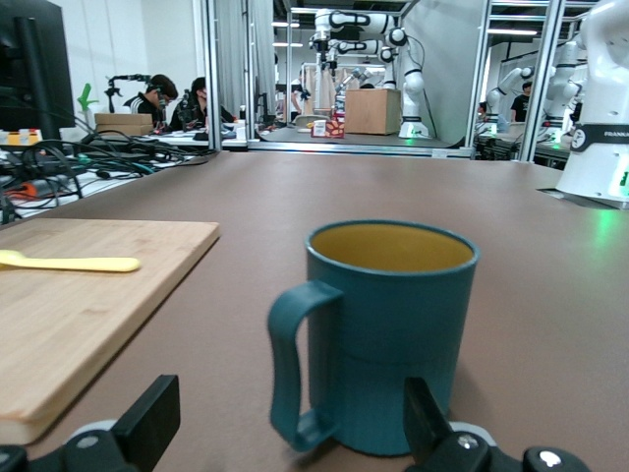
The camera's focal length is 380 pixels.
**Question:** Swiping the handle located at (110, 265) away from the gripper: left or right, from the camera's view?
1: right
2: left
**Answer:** 2

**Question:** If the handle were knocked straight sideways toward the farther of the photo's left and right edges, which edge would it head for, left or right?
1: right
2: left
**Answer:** 1

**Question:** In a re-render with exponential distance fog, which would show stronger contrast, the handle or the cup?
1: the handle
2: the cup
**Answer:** 2

